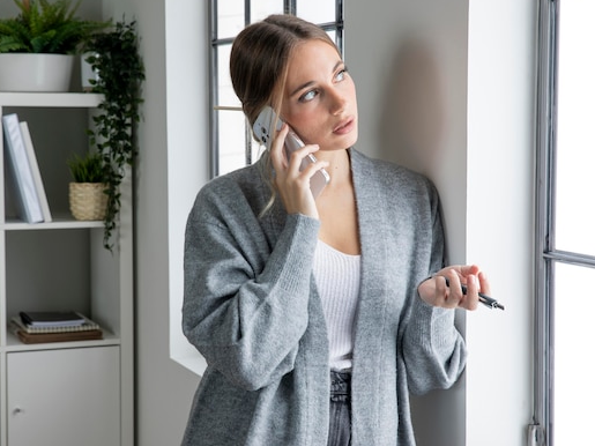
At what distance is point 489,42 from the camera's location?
162cm

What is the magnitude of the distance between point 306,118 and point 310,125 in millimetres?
13

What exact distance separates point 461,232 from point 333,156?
252mm

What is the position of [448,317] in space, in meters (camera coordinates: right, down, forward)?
(0.24, 0.15, 1.60)

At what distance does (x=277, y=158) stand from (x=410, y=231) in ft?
0.84

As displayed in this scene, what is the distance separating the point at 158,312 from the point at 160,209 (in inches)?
12.2

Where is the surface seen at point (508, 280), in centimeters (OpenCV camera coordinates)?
(35, 9, 168)

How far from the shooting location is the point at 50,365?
3166 mm

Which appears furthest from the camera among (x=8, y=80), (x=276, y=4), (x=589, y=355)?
(x=8, y=80)

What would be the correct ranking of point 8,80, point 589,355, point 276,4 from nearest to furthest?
point 589,355 → point 276,4 → point 8,80

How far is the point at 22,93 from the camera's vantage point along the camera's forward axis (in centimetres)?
311

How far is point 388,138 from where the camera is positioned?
1862mm

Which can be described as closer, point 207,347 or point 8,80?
point 207,347

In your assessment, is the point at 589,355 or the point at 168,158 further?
the point at 168,158

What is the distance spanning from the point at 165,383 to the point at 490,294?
1.53 meters

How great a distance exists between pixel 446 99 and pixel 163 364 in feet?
5.16

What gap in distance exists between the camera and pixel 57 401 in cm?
319

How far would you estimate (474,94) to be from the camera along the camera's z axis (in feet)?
5.31

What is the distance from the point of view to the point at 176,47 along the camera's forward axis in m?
2.85

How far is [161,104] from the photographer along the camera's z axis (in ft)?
9.49

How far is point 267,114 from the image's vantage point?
5.41 ft

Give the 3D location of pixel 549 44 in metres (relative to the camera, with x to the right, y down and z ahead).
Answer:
(0.41, -0.29, 1.64)
